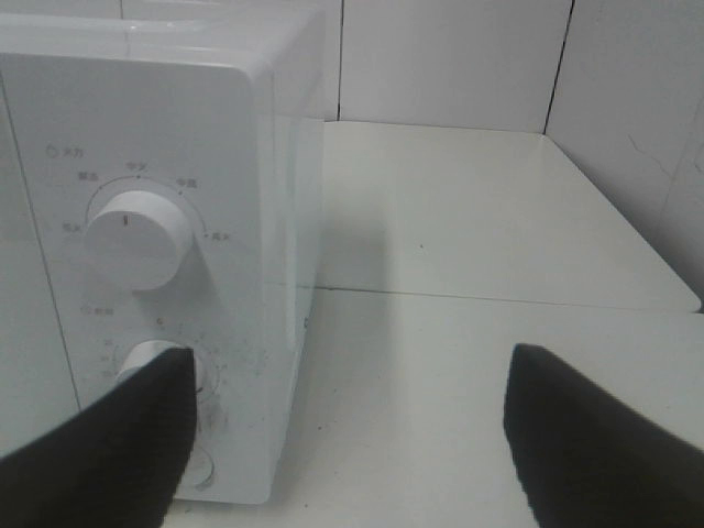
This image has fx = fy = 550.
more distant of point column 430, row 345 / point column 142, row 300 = point column 430, row 345
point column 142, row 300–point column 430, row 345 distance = 28.0 cm
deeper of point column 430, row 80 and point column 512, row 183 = point column 430, row 80
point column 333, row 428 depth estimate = 37.6 cm
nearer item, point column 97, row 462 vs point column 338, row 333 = point column 97, row 462
